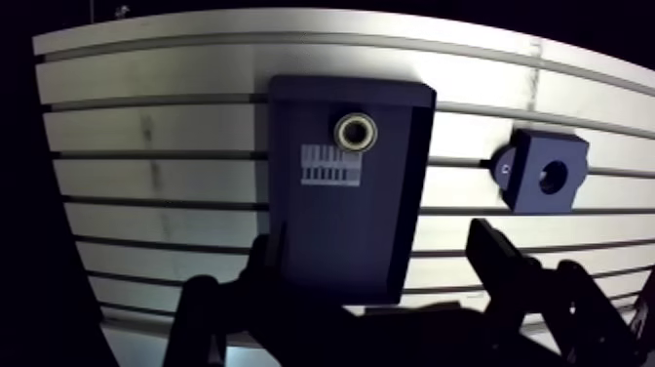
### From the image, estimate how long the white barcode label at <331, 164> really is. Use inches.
2.0 inches

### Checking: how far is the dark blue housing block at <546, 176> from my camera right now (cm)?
32.1 centimetres

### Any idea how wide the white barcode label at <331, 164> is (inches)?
1.4 inches

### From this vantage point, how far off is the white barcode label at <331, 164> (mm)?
313 millimetres

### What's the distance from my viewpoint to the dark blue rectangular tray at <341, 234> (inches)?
13.5 inches

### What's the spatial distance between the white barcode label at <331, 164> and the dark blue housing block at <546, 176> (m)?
0.217 metres

